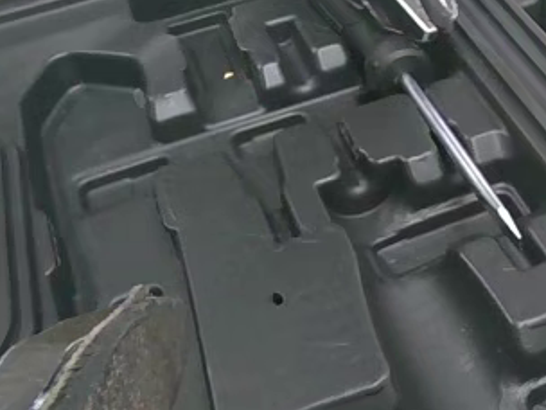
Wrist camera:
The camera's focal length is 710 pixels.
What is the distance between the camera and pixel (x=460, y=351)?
about 6.4 inches
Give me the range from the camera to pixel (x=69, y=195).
about 8.6 inches
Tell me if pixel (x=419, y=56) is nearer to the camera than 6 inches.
no
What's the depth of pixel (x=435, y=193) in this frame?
about 7.4 inches
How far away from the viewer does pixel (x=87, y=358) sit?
about 2.9 inches
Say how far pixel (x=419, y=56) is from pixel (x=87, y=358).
about 6.4 inches
